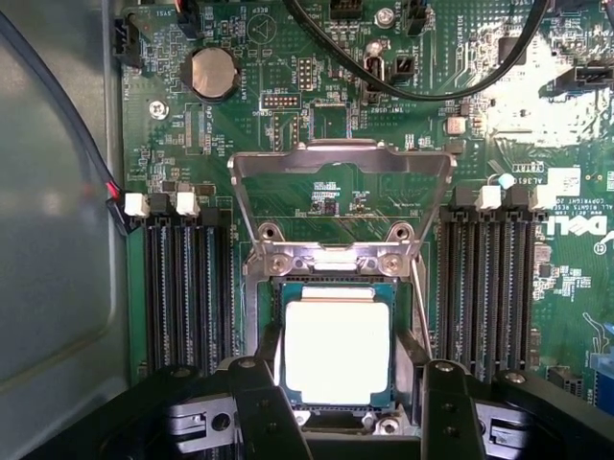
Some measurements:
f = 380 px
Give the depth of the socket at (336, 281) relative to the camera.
Around 15.7 centimetres
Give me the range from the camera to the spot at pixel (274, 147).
Around 16.0 centimetres
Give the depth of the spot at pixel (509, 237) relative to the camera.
Around 15.5 centimetres
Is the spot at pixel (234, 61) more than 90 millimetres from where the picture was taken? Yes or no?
Yes
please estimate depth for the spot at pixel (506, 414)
Around 9.1 centimetres
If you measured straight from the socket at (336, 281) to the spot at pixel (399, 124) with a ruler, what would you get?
Around 7.1 centimetres
